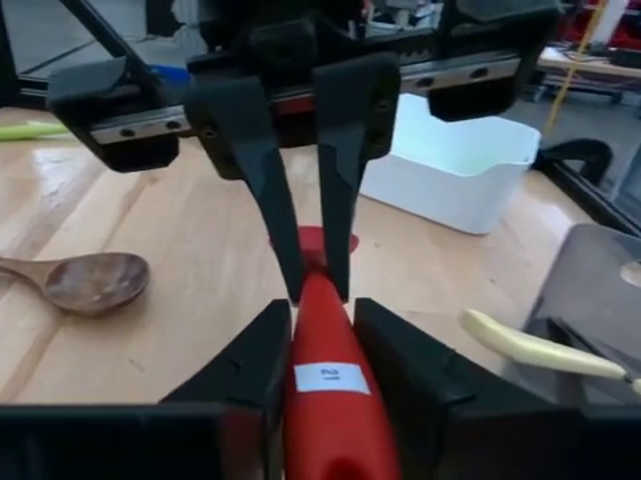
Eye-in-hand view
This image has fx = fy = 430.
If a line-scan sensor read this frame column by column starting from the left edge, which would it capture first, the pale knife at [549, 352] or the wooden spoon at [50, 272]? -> the wooden spoon
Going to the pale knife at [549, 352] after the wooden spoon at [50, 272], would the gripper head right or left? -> right
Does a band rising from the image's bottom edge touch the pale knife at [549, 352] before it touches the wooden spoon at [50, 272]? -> yes
